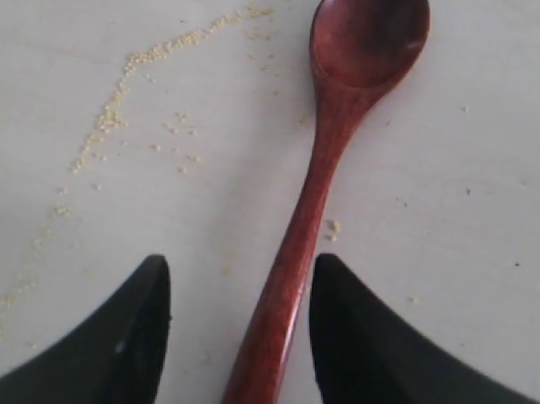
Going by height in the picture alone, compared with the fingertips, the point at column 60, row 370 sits lower.
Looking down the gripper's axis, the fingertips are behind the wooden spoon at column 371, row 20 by 9 centimetres.
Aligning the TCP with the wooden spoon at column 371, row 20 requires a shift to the right.
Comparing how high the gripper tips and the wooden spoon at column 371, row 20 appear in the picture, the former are lower.
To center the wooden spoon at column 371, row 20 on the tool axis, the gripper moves 5 centimetres to the right and 6 centimetres up.
